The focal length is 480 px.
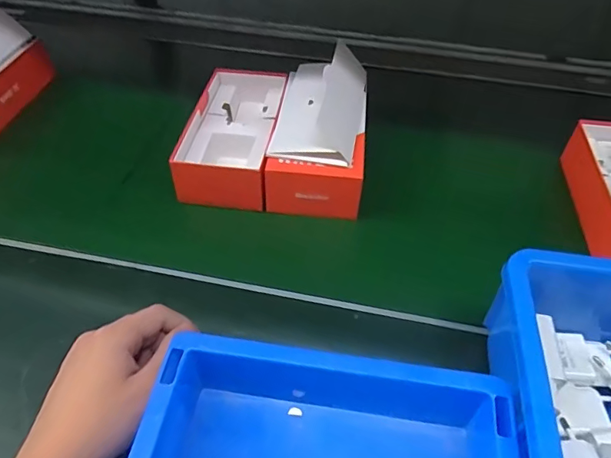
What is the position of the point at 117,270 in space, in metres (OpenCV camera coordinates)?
(-0.164, 0.037, 0.421)

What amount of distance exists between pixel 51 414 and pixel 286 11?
4.010 feet

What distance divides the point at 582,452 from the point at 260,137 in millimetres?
386

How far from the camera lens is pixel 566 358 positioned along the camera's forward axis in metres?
0.34

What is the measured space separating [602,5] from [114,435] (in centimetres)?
125.8

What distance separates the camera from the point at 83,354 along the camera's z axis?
12.40 inches

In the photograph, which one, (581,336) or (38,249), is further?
(38,249)

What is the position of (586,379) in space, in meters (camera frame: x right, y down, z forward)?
(0.195, 0.104, 0.331)

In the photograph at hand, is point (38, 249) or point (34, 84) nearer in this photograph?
point (38, 249)

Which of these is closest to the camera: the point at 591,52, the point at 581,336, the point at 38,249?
the point at 581,336

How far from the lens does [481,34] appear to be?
4.028 feet

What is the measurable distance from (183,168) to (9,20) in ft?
1.11

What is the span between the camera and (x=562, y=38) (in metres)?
1.14

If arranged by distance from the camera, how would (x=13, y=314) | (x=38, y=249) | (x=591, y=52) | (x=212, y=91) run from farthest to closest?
(x=591, y=52) → (x=212, y=91) → (x=38, y=249) → (x=13, y=314)

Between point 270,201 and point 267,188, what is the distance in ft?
0.05

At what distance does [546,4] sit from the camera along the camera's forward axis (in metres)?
1.13

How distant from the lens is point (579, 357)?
1.110 ft

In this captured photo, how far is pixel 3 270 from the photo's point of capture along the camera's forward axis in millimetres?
424

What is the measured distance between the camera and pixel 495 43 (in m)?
1.22

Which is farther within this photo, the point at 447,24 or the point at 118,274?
the point at 447,24

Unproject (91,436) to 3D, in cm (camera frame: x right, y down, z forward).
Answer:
(-12.9, 12.5, 29.0)

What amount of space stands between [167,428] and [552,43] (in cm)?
123.9

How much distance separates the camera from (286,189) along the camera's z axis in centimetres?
45.7
